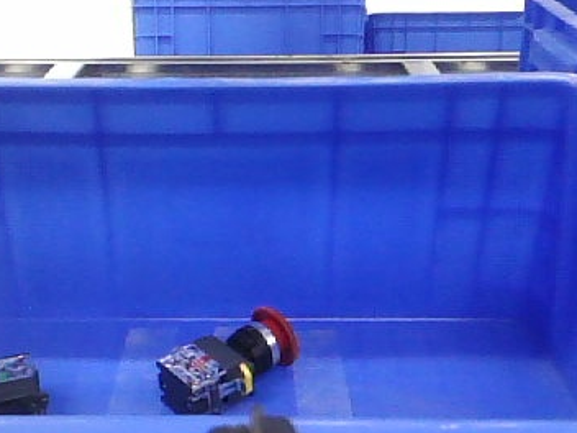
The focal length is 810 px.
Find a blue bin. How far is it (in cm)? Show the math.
Position in the image: (192, 22)
Endpoints: (133, 22), (364, 20)
Apparent size = sqrt((364 - 133)**2 + (22 - 20)**2) = 231 px
True size ~ 42.9 cm
Depth = focal length * true size / apparent size = 810 * 42.9 / 231 = 150.4 cm
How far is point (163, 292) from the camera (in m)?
0.52
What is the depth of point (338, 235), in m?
0.50
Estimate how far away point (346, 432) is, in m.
0.18
